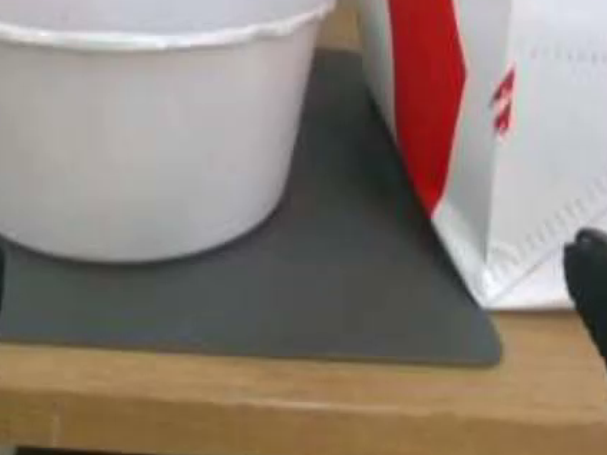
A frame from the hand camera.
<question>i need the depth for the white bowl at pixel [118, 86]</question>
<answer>28.9 centimetres.</answer>
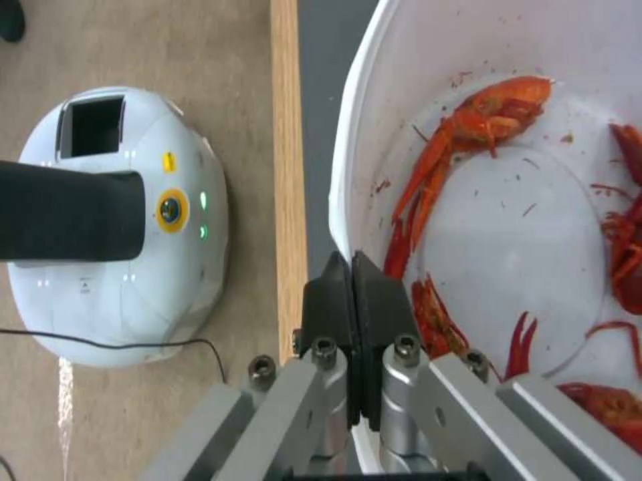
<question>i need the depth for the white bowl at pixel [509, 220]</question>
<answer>19.8 centimetres.</answer>
